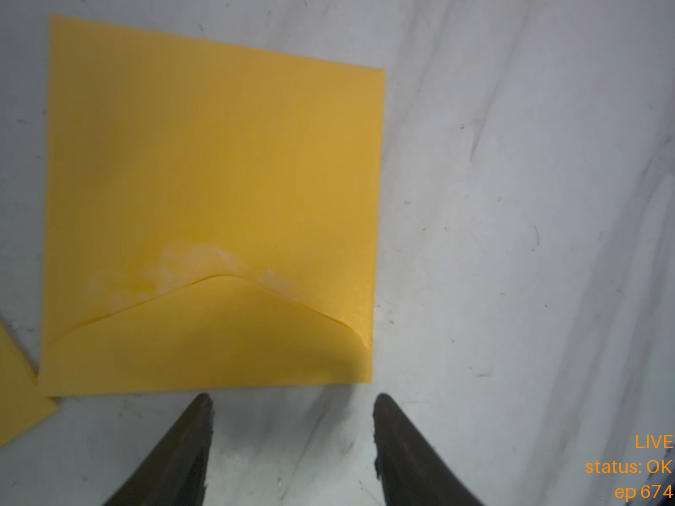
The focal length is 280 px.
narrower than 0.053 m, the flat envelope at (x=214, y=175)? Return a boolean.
false
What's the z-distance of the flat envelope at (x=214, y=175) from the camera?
0.097 m
